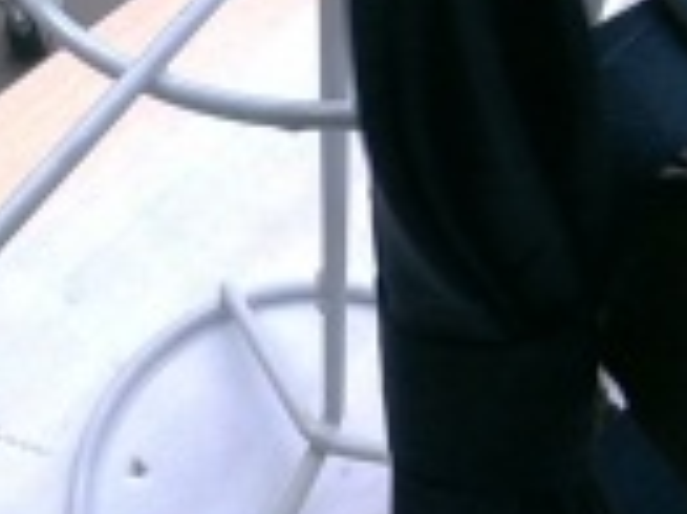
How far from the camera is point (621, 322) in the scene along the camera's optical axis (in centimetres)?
10.5

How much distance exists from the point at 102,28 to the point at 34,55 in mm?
947

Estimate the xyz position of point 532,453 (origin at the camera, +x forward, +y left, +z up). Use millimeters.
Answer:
(102, -15, -16)

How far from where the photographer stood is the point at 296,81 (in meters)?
0.416

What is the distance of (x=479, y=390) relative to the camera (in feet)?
0.325

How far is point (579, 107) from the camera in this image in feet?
0.291

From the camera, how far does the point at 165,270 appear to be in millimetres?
369

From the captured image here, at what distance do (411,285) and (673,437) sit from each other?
0.078ft

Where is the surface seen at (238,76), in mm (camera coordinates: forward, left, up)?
(419, 40, 67)

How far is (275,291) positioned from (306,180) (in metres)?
0.048

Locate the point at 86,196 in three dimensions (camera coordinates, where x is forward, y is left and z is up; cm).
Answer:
(38.6, 8.9, 2.1)

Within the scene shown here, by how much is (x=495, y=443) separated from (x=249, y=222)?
283 mm

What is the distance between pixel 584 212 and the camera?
94 millimetres

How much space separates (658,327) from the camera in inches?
3.92

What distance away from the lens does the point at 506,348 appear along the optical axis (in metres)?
0.097

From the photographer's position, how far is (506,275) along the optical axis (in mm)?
93

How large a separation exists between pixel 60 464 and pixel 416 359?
0.827 ft
